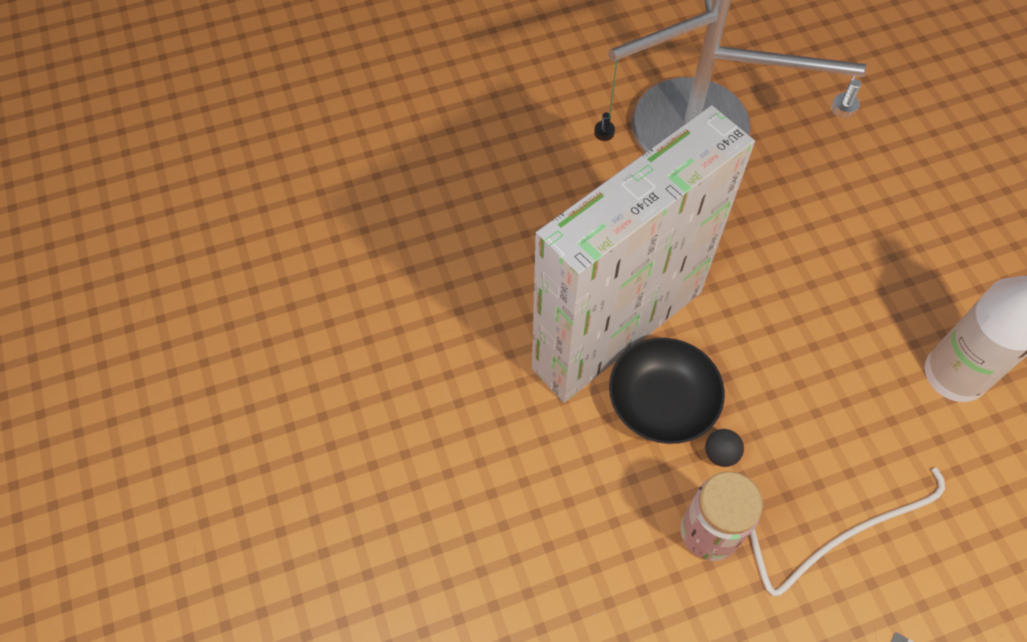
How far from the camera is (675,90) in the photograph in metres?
1.19

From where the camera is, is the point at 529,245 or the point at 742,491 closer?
the point at 742,491

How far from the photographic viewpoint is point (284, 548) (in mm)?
939

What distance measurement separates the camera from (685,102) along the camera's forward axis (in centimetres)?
118.5

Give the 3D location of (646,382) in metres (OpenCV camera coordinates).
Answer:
(0.146, 0.067, 1.016)

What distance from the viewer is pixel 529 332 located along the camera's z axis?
105.0 centimetres

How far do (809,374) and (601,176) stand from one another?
34.6cm

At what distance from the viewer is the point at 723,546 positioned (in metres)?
0.87

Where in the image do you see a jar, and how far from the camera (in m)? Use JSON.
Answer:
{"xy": [721, 515], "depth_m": 0.838}

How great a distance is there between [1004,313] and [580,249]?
1.387ft

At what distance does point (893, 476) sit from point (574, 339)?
38.0cm

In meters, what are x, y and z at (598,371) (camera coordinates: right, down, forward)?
(0.092, 0.055, 1.011)

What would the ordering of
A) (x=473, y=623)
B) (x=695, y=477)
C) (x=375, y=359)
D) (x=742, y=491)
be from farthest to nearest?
(x=375, y=359) → (x=695, y=477) → (x=473, y=623) → (x=742, y=491)

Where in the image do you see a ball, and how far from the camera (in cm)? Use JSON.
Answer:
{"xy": [724, 448], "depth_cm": 94.5}

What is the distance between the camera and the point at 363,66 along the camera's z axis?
123.4 cm

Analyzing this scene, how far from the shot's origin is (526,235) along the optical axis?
1110 millimetres

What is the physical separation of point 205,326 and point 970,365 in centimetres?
82.5

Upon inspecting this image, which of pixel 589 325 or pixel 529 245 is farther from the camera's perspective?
pixel 529 245

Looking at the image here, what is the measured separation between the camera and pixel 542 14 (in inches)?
50.21
